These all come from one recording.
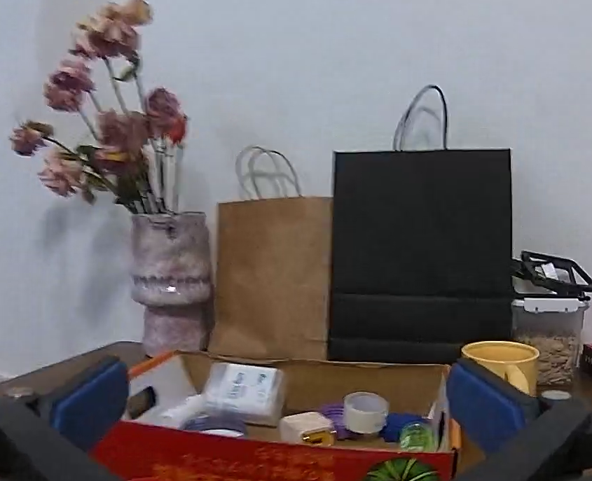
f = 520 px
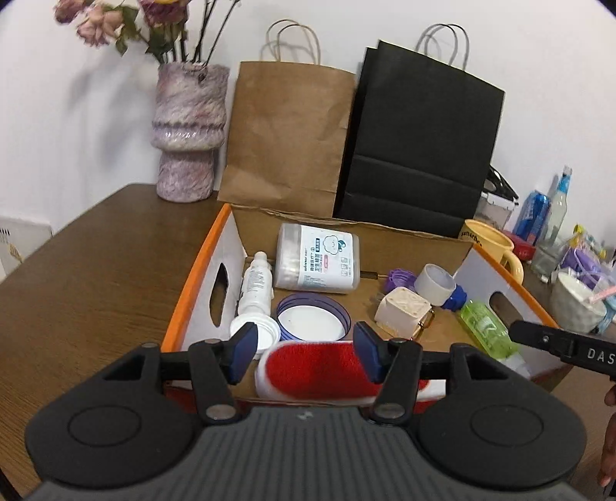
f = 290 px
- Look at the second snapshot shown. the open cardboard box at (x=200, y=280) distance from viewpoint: 19 cm
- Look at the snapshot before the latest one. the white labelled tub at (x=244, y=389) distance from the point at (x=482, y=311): 33 cm
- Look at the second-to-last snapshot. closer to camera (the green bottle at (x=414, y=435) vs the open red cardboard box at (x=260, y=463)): the open red cardboard box
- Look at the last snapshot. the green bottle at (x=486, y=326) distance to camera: 27 cm
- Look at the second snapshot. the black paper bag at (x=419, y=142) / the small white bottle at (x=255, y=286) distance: 35 cm
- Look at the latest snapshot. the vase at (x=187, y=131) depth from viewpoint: 40 cm
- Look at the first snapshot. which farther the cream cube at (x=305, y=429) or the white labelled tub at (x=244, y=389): the white labelled tub
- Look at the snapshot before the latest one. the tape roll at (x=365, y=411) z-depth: 53 cm
